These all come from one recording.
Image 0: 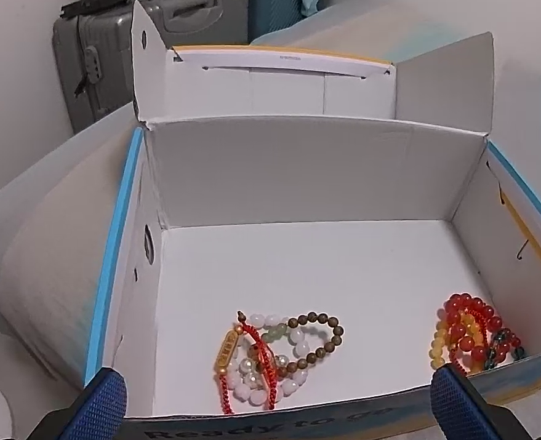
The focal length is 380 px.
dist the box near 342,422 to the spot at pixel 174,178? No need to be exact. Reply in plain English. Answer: The distance separating the box near 342,422 and the spot at pixel 174,178 is roughly 244 mm.
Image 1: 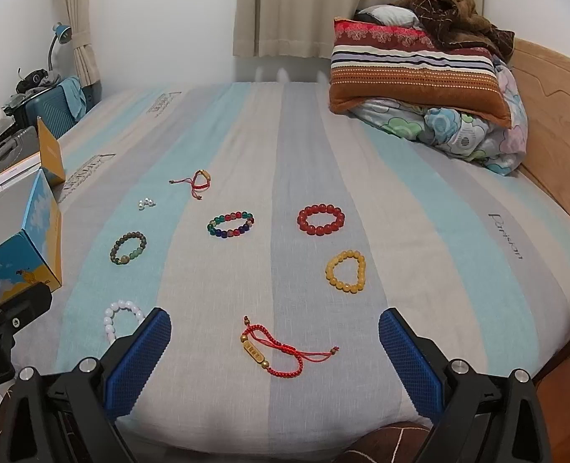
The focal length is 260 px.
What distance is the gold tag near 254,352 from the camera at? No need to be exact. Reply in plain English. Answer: From where the picture was taken, the gold tag near 254,352 is about 250 mm away.
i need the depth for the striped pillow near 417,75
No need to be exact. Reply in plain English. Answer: The z-distance from the camera to the striped pillow near 417,75 is 642 mm.
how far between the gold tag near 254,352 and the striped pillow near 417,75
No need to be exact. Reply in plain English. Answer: The gold tag near 254,352 and the striped pillow near 417,75 are 880 mm apart.
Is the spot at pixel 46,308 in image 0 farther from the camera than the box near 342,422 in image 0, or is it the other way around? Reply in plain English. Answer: Checking the spot at pixel 46,308 in image 0 against the box near 342,422 in image 0, the farther from the camera turns out to be the spot at pixel 46,308 in image 0.
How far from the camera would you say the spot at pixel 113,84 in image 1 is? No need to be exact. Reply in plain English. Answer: The distance from the camera to the spot at pixel 113,84 in image 1 is 1035 mm.
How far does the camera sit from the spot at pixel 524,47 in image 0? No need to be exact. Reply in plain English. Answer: The spot at pixel 524,47 in image 0 appears at a camera distance of 979 mm.
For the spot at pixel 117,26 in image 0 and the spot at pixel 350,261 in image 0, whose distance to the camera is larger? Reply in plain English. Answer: Checking the spot at pixel 117,26 in image 0 against the spot at pixel 350,261 in image 0, the farther from the camera turns out to be the spot at pixel 117,26 in image 0.
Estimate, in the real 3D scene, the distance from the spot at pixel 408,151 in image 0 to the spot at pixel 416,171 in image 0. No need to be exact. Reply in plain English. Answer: The spot at pixel 416,171 in image 0 lies at a distance from the spot at pixel 408,151 in image 0 of about 28 mm.
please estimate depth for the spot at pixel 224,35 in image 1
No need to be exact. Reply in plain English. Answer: Along the camera's viewing axis, the spot at pixel 224,35 in image 1 is 959 mm out.
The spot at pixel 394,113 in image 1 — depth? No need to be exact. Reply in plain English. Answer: Along the camera's viewing axis, the spot at pixel 394,113 in image 1 is 774 mm out.
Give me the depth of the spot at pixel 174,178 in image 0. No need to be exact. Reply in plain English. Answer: The camera sees the spot at pixel 174,178 in image 0 at a depth of 329 mm.
